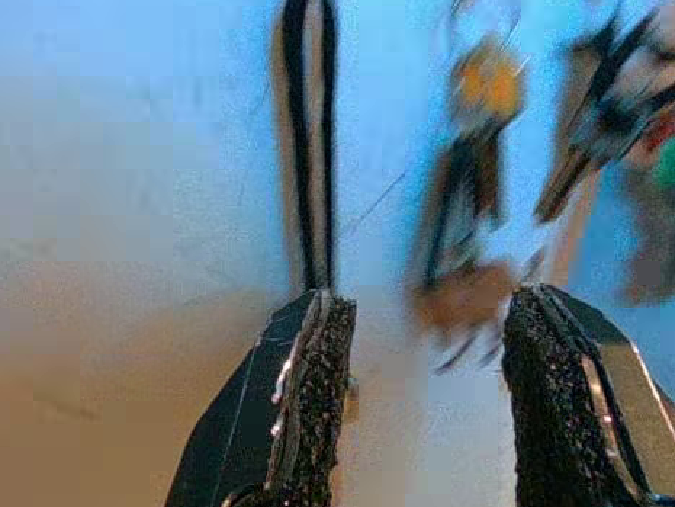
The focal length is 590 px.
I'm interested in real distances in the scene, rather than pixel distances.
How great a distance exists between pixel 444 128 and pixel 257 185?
0.143 ft

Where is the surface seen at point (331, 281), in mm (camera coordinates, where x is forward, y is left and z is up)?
(128, 1, -6)

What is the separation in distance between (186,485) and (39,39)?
0.065m

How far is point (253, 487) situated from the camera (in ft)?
0.221

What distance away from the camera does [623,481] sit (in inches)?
2.56

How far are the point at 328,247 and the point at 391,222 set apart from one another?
0.016m

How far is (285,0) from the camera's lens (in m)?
0.097

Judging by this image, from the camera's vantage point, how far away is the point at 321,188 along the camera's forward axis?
0.117 metres

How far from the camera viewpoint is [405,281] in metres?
0.140

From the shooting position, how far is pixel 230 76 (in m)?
0.099

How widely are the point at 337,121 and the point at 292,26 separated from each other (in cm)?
2.0

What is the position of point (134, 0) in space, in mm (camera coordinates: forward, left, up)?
(89, 30, 38)

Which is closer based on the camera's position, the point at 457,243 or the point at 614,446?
the point at 614,446

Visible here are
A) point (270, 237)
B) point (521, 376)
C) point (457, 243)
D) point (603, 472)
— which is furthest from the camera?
point (457, 243)

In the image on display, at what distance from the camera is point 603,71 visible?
0.139 meters

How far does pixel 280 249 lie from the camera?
119 millimetres

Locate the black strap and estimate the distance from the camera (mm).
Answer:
(301,137), 110 mm
